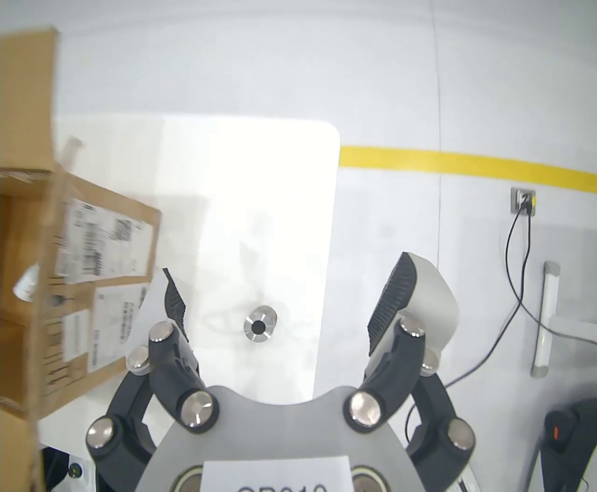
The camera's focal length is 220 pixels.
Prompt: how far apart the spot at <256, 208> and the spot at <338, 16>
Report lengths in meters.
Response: Around 1.320 m

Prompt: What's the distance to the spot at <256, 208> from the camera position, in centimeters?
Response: Around 34.4 cm

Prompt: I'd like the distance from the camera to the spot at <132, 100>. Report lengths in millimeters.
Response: Around 1029 mm

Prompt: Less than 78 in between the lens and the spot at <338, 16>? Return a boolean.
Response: True

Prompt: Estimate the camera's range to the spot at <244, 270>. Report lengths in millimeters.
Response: Around 342 mm

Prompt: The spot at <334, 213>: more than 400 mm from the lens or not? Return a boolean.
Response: True

